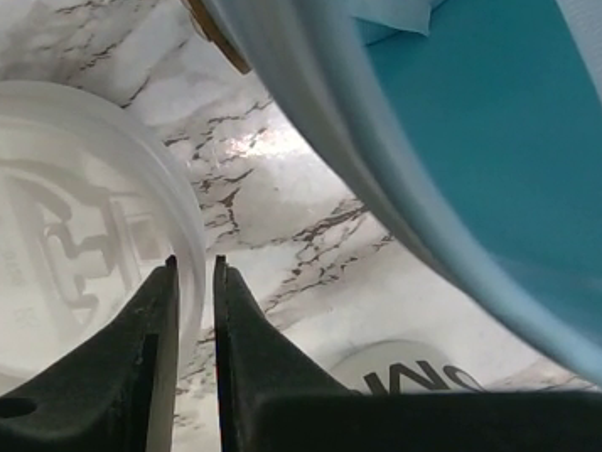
**Question:** camera to the surface at (108, 58) distance pls
**Answer:** About 18 centimeters

**Question:** What's the camera depth reading for the surface at (145, 63)?
**Answer:** About 18 centimeters

**Question:** In three-dimensional space, how far apart are the surface at (240, 198) and the surface at (213, 213)?
**Answer:** About 1 centimeter

